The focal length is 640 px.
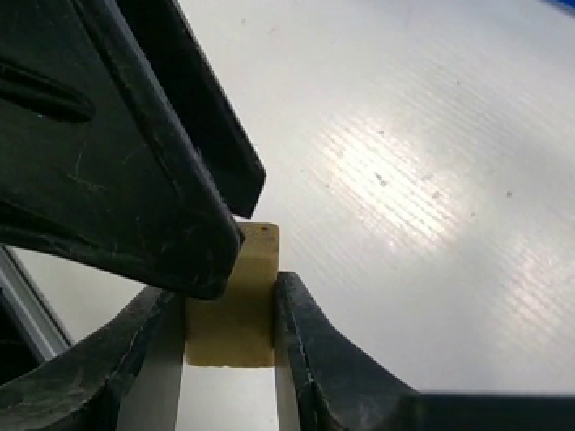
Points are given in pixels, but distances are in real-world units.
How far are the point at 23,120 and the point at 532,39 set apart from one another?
357 millimetres

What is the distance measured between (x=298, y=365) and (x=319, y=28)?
0.387 meters

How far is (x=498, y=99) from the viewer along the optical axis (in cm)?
38.5

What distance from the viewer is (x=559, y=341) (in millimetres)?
342

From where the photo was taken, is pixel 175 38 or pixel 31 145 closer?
pixel 31 145

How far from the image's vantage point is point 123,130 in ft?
0.315

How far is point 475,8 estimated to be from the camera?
1.326 ft

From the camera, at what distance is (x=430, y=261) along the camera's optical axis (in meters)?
0.379

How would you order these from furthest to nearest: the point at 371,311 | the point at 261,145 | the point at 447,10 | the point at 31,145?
the point at 261,145, the point at 447,10, the point at 371,311, the point at 31,145

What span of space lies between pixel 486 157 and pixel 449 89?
0.167 feet

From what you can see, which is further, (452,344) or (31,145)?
(452,344)

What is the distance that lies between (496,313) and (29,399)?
32.0cm

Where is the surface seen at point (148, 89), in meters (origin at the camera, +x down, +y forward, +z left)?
(-0.019, 0.094, 0.021)

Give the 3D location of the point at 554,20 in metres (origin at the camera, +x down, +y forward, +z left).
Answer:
(-0.116, 0.382, -0.159)

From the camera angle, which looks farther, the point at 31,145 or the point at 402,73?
the point at 402,73

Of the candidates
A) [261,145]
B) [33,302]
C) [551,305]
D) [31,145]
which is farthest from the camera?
[33,302]

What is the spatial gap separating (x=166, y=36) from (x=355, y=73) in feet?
1.069

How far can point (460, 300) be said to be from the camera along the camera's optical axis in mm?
367

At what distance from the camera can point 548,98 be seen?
374mm

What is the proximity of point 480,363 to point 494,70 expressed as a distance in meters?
0.174

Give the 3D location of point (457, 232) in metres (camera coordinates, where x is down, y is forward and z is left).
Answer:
(0.010, 0.377, -0.099)

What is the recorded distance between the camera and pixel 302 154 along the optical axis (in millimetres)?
429

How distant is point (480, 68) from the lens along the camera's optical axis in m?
0.393
